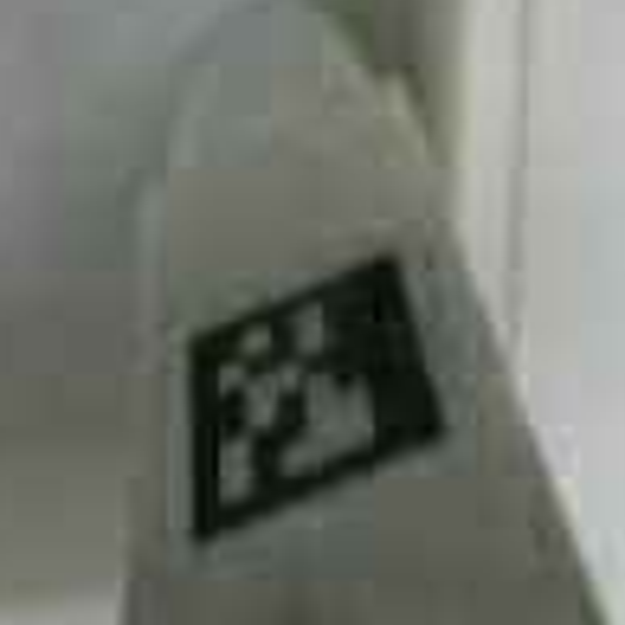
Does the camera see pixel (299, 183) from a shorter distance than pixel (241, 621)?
no
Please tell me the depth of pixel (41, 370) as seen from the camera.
From the viewpoint of this photo, pixel (41, 370) is 5.9 inches away.
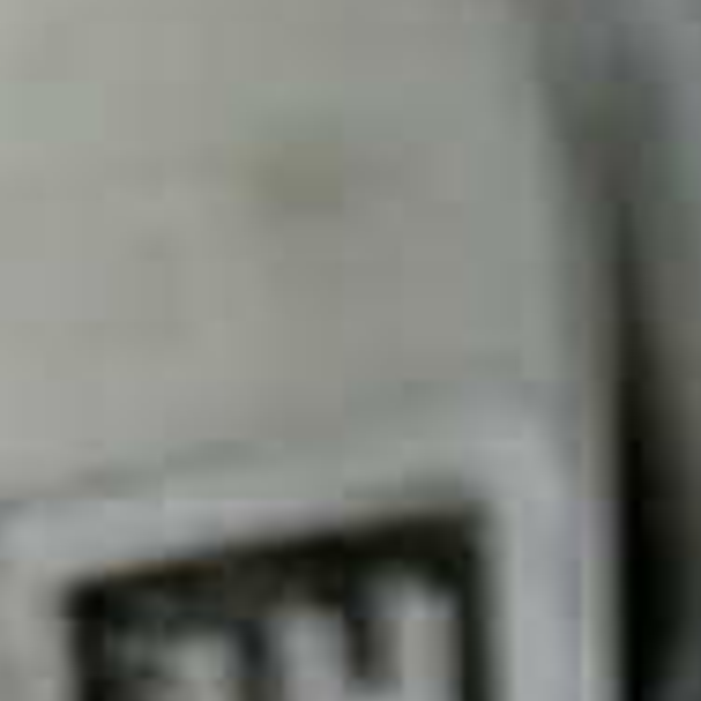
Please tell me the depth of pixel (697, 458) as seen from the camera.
From the viewpoint of this photo, pixel (697, 458) is 3.0 inches away.
